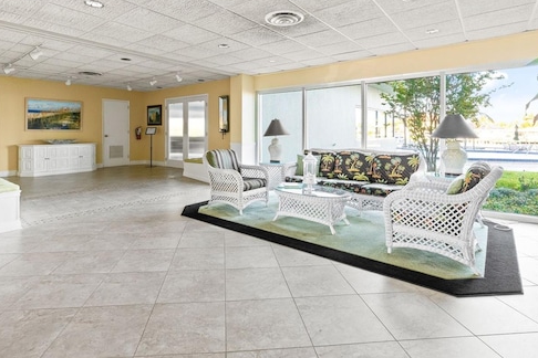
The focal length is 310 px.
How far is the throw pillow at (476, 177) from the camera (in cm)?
287.5
